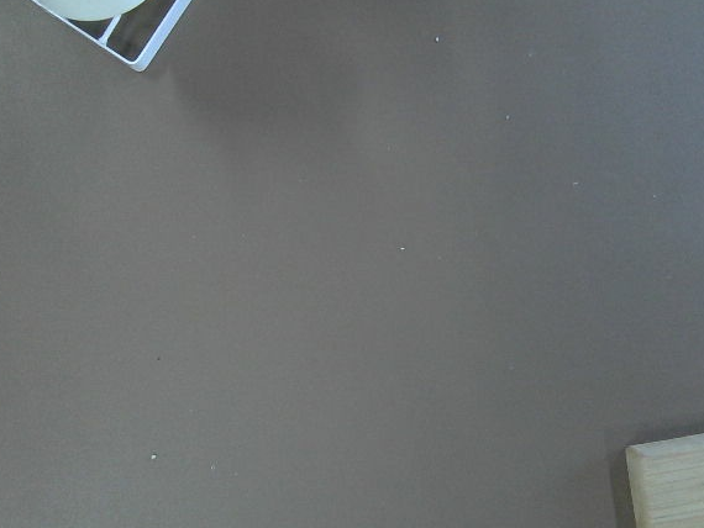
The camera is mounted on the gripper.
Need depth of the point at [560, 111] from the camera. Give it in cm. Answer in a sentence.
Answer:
The distance from the camera to the point at [560, 111] is 37 centimeters.
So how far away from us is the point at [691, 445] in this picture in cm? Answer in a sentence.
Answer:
The range from the camera to the point at [691, 445] is 36 centimeters.
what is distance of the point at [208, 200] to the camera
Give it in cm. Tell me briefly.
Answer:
The scene depth at the point at [208, 200] is 36 centimeters.
